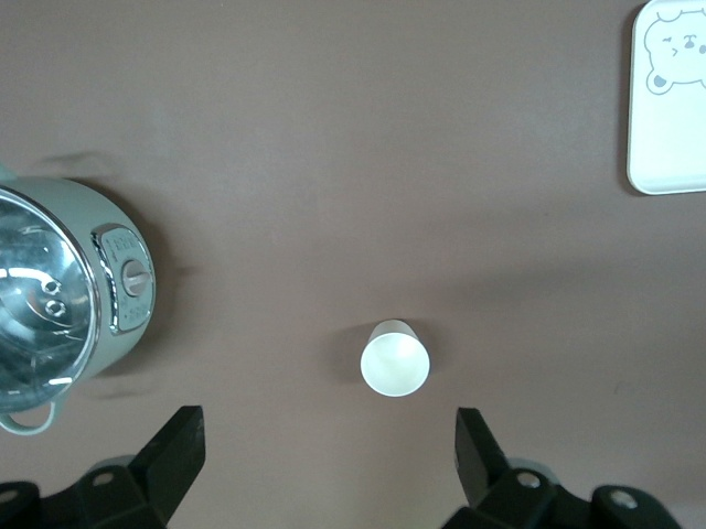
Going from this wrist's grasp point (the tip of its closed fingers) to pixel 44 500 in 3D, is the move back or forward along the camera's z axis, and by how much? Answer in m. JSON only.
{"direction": "back", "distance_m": 0.059}

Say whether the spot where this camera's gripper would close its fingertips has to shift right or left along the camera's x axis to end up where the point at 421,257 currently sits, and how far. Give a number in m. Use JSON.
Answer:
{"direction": "right", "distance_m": 0.093}

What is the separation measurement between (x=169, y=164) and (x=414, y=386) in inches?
15.66

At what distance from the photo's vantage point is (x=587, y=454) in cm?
58.7

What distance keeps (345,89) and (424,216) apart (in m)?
0.179

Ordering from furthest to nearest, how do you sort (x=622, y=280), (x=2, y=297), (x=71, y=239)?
(x=622, y=280) > (x=2, y=297) > (x=71, y=239)

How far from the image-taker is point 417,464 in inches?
23.40

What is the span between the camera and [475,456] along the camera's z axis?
0.400 ft

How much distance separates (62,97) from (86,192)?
129mm

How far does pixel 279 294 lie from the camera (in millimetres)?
554

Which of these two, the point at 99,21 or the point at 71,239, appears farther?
the point at 99,21

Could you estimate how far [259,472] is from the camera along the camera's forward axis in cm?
60.0

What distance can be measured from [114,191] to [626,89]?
0.635 metres

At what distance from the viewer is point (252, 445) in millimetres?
593

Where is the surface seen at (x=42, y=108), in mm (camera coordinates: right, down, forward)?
(-382, -196, 516)

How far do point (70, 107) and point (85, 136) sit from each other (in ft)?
0.121

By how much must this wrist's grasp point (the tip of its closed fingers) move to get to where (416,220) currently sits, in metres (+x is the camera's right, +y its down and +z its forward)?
(0.085, -0.123, 0.370)

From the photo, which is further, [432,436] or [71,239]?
[432,436]

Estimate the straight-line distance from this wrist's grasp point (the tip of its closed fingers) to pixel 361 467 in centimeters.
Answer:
48.4

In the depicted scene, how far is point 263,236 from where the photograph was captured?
0.541 metres

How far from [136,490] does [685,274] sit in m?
0.647

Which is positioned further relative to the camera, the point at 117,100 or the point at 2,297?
the point at 117,100

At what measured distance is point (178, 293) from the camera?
55.6 centimetres

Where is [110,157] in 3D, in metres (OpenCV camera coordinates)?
(-0.304, -0.139, 0.525)

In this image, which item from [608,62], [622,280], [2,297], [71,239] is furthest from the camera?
[622,280]

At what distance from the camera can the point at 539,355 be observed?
1.847 feet

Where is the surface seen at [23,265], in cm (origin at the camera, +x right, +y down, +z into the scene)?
(-35.7, -0.5, 45.5)
